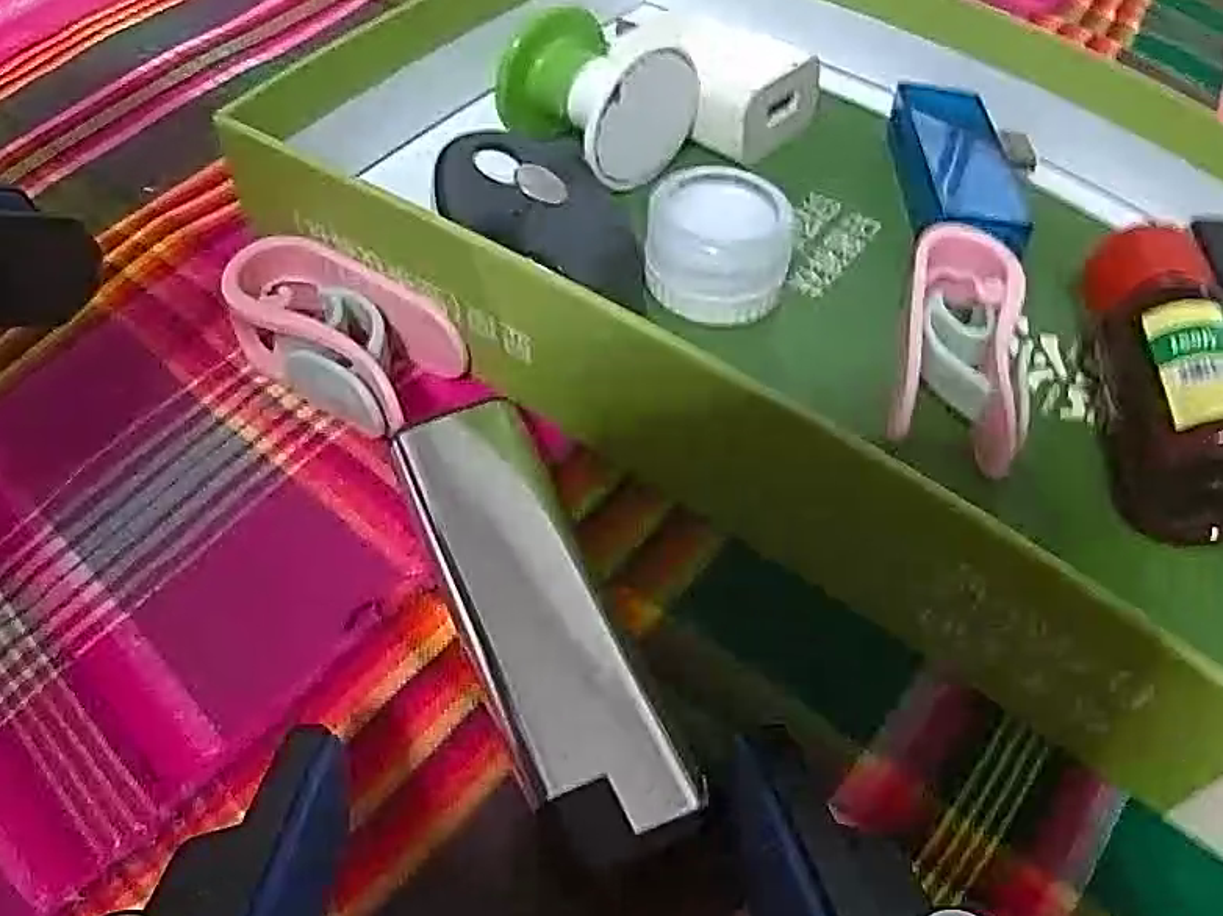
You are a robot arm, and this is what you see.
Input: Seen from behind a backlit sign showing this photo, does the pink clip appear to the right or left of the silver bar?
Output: Right.
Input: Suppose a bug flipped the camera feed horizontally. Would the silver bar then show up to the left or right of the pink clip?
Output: Left.
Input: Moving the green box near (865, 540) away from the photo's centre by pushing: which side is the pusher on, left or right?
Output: Left.
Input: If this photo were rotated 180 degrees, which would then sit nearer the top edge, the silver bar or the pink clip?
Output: The silver bar.
